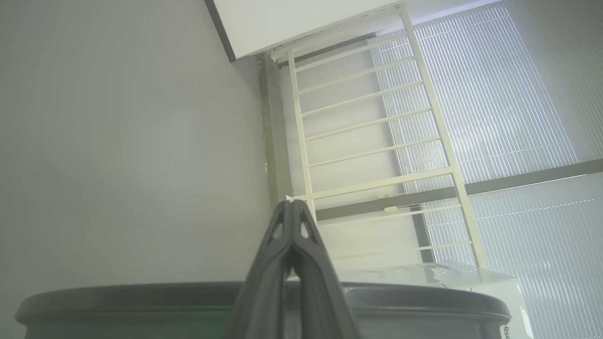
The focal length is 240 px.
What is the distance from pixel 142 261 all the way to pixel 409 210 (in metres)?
1.213

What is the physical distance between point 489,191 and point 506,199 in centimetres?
8.7

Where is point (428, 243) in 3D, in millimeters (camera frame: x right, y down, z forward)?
(669, 392, 1252)

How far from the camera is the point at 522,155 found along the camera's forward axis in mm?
1273

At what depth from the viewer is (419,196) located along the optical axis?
1.286 m

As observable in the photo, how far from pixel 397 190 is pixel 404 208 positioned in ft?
0.329

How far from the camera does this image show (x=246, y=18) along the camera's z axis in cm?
122.5

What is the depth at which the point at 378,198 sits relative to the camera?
52.89 inches

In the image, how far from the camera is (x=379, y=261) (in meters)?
1.306

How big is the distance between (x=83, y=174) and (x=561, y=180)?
6.505ft

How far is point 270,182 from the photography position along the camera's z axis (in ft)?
4.527

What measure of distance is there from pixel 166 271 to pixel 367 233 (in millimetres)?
1019

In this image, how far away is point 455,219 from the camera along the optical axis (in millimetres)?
1235

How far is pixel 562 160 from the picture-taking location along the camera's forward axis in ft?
3.990

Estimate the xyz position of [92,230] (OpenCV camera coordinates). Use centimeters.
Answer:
(-47.5, 13.9, 52.1)

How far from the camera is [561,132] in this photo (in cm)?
122.8

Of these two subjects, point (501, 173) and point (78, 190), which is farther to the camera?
point (501, 173)

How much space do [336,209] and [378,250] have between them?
314 millimetres

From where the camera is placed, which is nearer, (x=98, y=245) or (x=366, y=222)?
(x=98, y=245)

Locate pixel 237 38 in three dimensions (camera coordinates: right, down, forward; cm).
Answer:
(-35.4, -72.6, 127.7)
